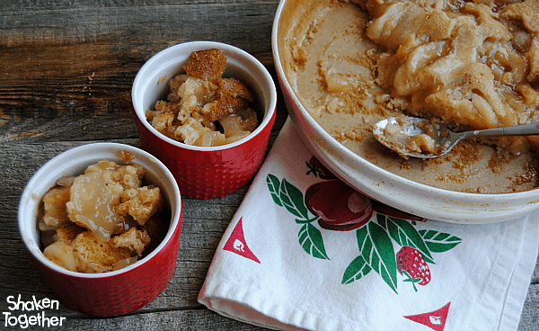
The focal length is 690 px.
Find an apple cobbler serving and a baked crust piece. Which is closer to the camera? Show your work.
Apple cobbler serving: pixel (101, 219), depth ≈ 37.8 cm
Baked crust piece: pixel (206, 64), depth ≈ 43.2 cm
Compare the depths: 37.8 < 43.2
Answer: apple cobbler serving
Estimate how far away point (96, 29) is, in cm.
50.8
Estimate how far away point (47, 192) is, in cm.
38.5
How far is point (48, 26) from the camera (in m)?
0.51
